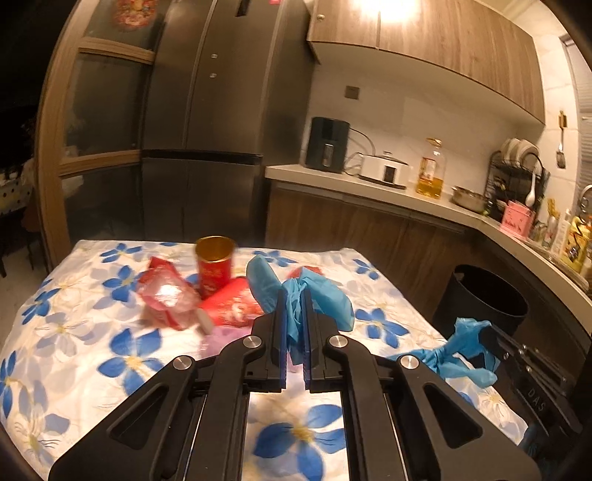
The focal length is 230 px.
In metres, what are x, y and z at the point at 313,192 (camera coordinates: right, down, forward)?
(0.082, -0.207, 0.946)

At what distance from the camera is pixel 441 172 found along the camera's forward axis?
105.2cm

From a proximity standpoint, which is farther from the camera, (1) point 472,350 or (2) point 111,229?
(2) point 111,229

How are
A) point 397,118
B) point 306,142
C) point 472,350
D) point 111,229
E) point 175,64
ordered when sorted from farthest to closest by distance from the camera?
point 306,142
point 397,118
point 111,229
point 175,64
point 472,350

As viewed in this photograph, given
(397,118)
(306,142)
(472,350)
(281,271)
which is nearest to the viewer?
(472,350)

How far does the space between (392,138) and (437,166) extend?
1.159 feet

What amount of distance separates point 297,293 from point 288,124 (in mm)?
1135

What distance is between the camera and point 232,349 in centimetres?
7.4

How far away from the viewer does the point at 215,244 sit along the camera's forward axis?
1.141 feet

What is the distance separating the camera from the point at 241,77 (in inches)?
28.08

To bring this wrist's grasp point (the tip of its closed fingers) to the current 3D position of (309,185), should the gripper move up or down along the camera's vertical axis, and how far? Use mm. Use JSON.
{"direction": "up", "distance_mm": 271}

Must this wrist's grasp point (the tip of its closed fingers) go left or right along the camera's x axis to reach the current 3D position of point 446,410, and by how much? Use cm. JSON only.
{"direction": "right", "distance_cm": 4.7}

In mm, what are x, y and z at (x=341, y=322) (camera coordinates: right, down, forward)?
(28, 47, 126)

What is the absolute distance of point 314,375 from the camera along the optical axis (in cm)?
6.5

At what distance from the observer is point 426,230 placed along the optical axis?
86.3 centimetres

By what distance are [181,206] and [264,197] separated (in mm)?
409

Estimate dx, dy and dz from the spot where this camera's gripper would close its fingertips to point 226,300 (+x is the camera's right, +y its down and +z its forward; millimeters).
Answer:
(-82, 37, 132)

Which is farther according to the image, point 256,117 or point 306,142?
point 306,142

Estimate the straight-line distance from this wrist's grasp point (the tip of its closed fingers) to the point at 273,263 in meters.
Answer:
0.352

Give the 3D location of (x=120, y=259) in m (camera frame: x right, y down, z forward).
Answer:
(-0.357, 0.037, 0.371)

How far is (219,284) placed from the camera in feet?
1.021

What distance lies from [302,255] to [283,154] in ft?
2.408

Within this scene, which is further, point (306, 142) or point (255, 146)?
point (306, 142)

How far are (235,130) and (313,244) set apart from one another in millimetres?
592

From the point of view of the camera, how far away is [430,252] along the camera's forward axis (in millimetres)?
885

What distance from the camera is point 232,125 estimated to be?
79.4 cm

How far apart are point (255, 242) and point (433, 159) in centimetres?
104.5
